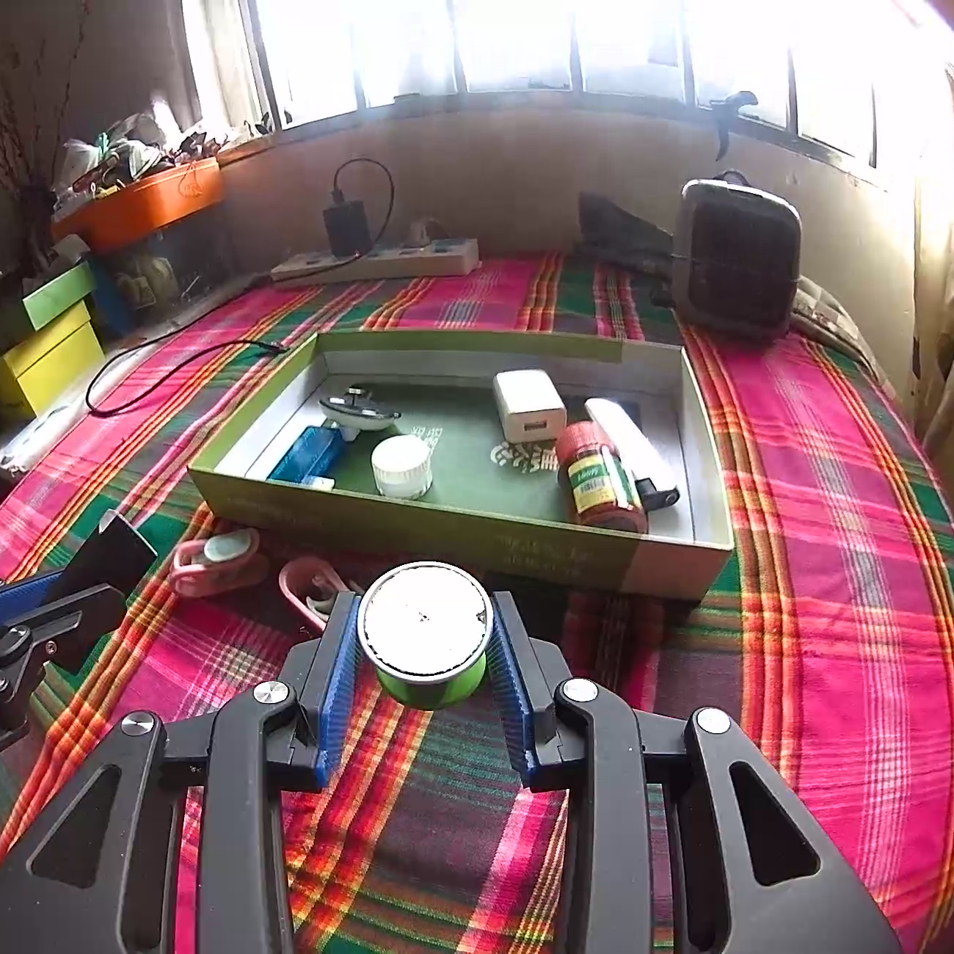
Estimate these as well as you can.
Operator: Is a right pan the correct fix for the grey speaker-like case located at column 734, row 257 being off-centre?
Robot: yes
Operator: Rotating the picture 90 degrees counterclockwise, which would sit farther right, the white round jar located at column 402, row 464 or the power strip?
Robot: the white round jar
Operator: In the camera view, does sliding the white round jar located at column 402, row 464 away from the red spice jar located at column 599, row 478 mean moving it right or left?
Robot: left
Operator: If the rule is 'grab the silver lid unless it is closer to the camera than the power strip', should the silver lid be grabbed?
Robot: no
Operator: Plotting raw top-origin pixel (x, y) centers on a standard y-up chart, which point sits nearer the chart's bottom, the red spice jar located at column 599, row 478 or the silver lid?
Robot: the red spice jar
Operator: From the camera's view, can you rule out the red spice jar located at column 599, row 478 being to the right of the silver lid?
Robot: no
